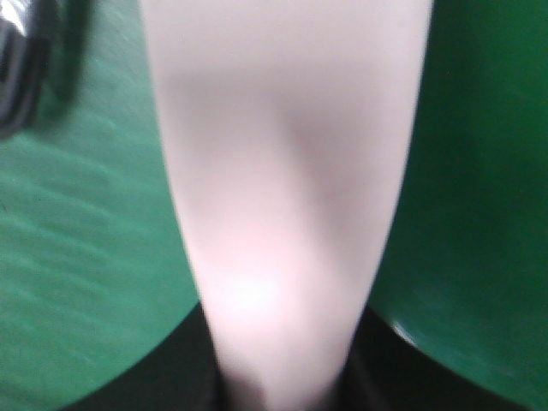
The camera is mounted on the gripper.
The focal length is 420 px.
From where the picture was taken, the surface at <421, 177> is about 16.8 cm away.
The estimated depth of the surface at <329, 192> from the camera is 7.5 cm.
Of the surface at <520, 378> and the surface at <144, 86>, the one nearer the lens is the surface at <144, 86>.
The depth of the surface at <431, 158> is 16.5 cm.
The distance between the lens and the surface at <295, 366> is 8.0 cm.
The distance between the lens and the surface at <400, 217> is 17.5 cm.
